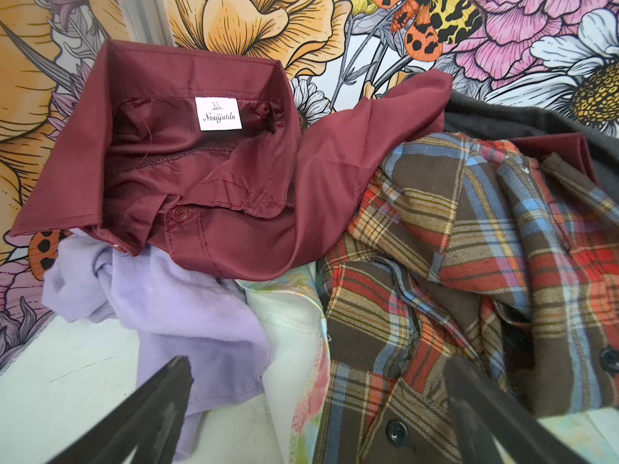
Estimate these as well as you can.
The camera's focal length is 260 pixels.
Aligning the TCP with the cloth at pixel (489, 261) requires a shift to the right.
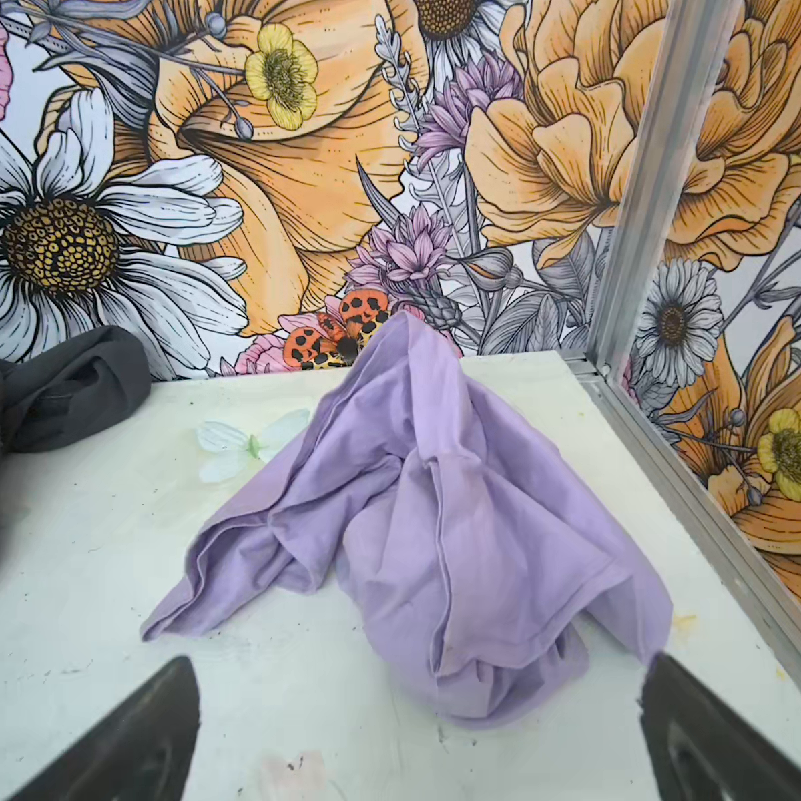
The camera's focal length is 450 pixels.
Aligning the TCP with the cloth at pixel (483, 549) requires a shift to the right.
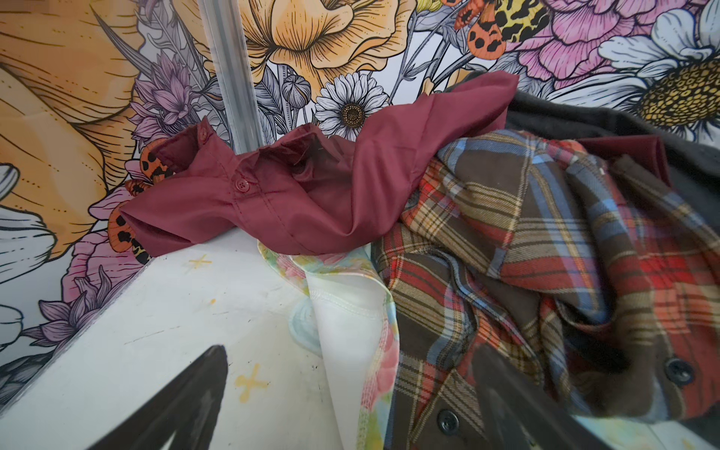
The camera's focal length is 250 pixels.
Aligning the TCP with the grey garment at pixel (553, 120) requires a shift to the right.
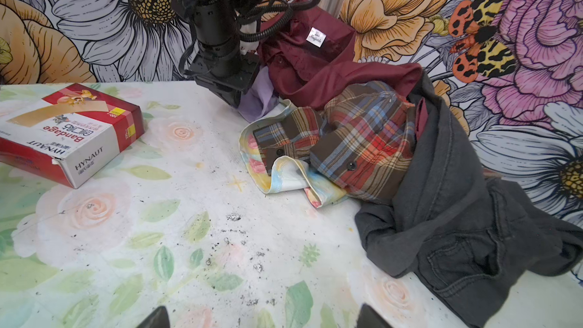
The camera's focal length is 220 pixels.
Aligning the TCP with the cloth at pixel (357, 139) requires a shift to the right.
